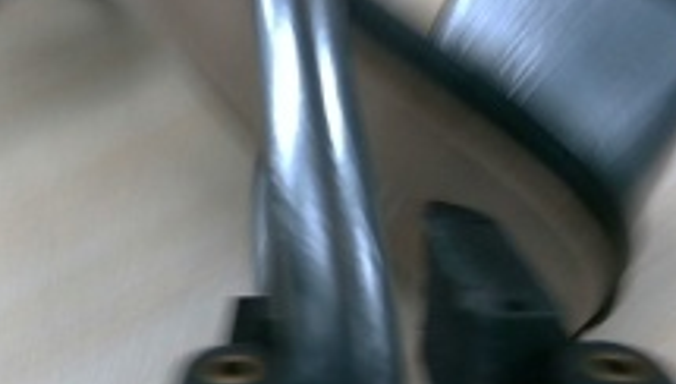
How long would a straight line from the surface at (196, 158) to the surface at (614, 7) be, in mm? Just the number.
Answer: 97
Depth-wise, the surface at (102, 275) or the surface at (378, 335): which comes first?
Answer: surface at (378, 335)
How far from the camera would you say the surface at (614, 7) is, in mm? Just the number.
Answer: 106
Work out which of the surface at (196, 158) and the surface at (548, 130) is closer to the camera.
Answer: surface at (548, 130)
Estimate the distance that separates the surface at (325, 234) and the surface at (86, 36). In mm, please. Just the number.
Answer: 134
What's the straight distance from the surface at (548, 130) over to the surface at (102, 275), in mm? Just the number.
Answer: 104
